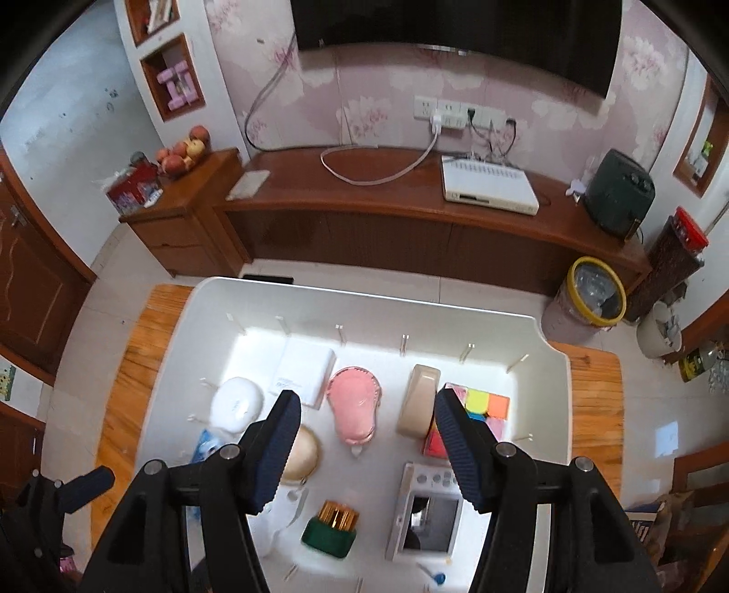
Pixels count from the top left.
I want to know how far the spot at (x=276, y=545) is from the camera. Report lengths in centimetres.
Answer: 17.9 centimetres
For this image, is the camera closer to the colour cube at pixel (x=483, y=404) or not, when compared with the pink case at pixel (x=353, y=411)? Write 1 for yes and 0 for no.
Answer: 1
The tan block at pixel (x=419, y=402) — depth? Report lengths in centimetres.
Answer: 20.8 centimetres
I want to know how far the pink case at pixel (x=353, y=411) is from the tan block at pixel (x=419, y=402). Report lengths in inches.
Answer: 2.3 inches
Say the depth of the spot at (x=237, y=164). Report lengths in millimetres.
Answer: 936 millimetres
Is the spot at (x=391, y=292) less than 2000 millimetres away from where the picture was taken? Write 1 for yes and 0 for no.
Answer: 1
